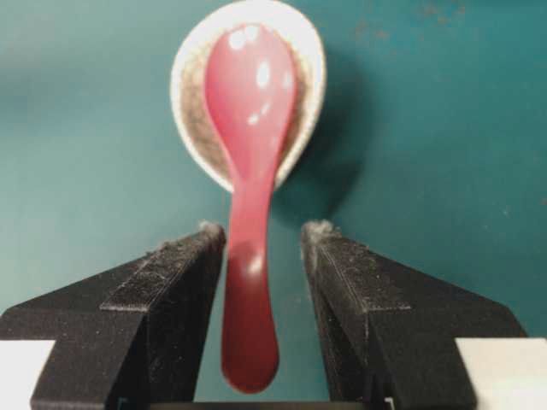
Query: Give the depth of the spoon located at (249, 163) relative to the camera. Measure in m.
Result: approx. 0.195 metres
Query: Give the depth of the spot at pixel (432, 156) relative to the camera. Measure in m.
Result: approx. 0.219 metres
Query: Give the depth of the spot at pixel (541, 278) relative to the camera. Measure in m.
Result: approx. 0.190 metres
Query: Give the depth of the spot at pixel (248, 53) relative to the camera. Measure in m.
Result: approx. 0.223 metres
